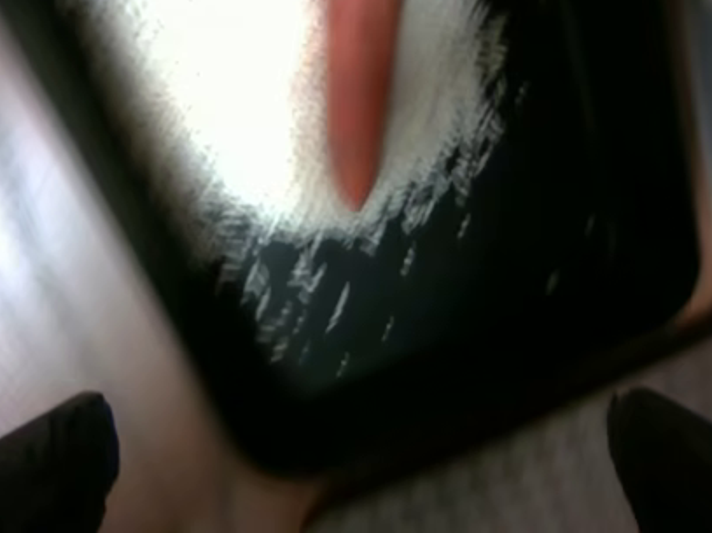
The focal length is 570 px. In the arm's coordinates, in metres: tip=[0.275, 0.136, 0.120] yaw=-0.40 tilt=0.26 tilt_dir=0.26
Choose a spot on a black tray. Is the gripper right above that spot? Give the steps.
Black tray: at (583, 186)
Going straight down, the gripper lands at: (289, 209)
Offset right in the picture ≈ 0.124 m
Offset up in the picture ≈ 0.005 m
Picture right, in the arm's axes = (cos(yaw), sin(yaw)) = (cos(-0.40), sin(-0.40)) = (0.921, -0.389)
Picture up, in the arm's axes = (-sin(yaw), cos(yaw)) = (0.389, 0.921)
Move = offset right × picture right + offset up × picture up = 0.124 × (0.921, -0.389) + 0.005 × (0.389, 0.921) = (0.116, -0.044) m
Goal = tip + move = (0.275, 0.136) + (0.116, -0.044) = (0.391, 0.092) m
Distance to move = √(0.116² + (-0.044)²) = 0.124 m
Lined up (within 0.02 m)? 0.124 ≥ 0.02, so no
